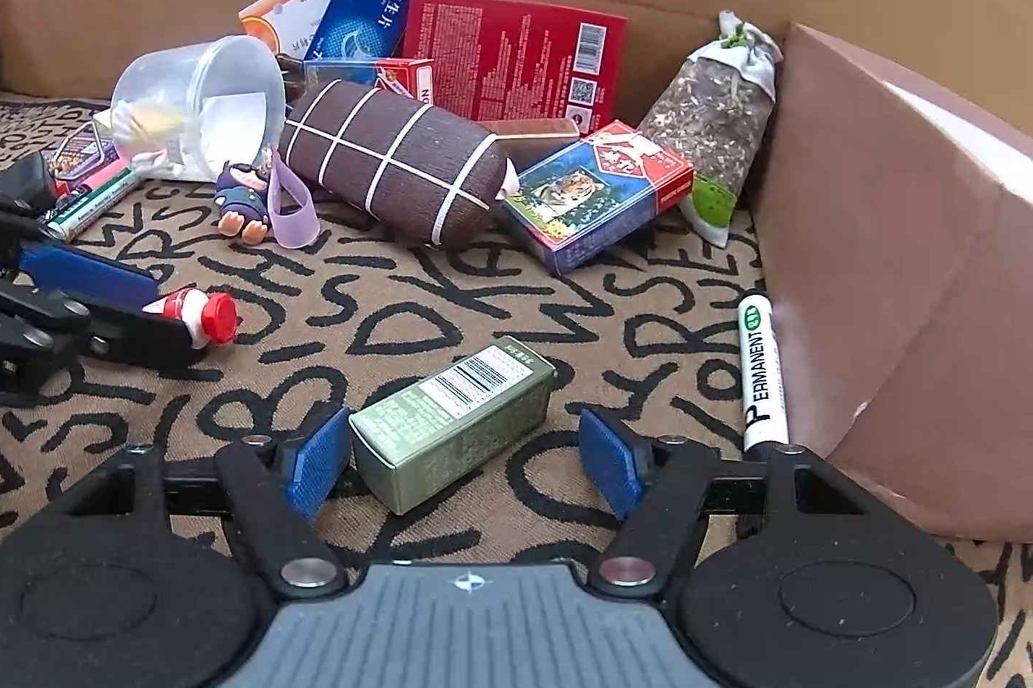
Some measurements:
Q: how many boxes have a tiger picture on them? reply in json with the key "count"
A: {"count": 1}
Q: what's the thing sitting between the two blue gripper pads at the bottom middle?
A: a small green box
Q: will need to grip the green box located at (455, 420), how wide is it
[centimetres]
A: Roughly 3.0 cm
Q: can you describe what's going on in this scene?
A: a black and grey gripper with blue pads is reaching toward a small box on a brown cloth covered in black lettering. lots of odds and ends are scattered around, including boxes, a clear plastic tub, a little figurine and a marker, with cardboard walls behind and to the right. another gripper on the left is by a small bottle with a red cap.
